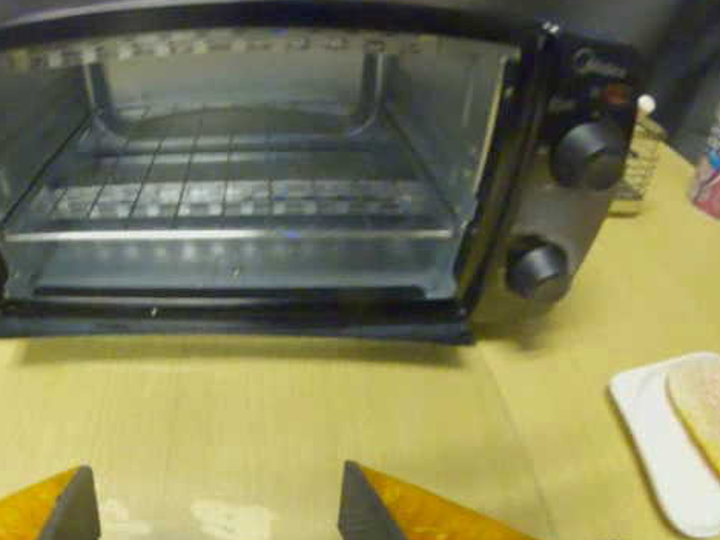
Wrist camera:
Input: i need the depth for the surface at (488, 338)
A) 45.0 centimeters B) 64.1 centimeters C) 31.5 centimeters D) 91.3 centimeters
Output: C)
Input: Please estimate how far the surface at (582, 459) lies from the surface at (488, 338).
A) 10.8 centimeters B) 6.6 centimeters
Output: A)
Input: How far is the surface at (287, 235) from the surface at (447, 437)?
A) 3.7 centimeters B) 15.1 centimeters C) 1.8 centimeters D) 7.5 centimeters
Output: B)
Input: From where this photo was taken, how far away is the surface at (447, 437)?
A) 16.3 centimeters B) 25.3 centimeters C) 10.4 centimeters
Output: B)
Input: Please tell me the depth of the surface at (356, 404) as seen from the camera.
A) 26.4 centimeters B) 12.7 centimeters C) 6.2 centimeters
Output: A)
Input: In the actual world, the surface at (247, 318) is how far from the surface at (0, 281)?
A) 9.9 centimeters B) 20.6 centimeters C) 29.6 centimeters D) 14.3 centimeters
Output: D)
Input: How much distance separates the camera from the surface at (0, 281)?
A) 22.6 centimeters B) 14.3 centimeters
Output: A)
